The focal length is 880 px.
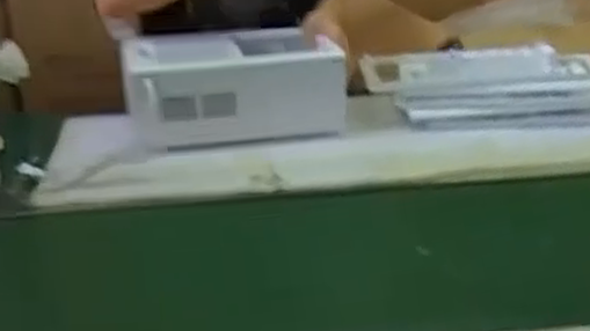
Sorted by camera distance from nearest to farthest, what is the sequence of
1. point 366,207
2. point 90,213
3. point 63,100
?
1. point 90,213
2. point 366,207
3. point 63,100

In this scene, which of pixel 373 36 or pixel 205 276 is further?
pixel 373 36

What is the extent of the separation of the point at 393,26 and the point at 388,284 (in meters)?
0.677

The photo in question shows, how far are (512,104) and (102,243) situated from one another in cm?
72.7

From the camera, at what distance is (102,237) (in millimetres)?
1294

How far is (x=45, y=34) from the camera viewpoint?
2.228 meters

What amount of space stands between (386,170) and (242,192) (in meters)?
0.246

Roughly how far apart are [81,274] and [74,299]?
3.7 cm

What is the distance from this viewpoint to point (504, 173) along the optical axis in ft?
4.483

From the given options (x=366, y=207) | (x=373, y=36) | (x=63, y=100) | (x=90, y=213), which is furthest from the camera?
(x=63, y=100)

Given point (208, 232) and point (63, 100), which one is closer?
point (208, 232)

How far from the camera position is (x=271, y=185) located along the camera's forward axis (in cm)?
126.6

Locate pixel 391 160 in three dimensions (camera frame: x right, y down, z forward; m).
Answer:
(0.151, -0.008, 1.387)

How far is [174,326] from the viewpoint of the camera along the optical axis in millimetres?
1367

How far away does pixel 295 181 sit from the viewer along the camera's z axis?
51.24 inches

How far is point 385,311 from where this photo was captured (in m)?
1.415

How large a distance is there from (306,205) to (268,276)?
0.428 feet

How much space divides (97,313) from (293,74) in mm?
485

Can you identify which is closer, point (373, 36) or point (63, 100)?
point (373, 36)

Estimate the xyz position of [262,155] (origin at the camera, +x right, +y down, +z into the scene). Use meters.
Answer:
(-0.053, -0.016, 1.419)

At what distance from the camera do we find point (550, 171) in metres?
1.377

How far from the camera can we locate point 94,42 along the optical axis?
7.510 feet

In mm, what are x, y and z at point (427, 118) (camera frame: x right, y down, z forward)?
(223, -79, 1496)
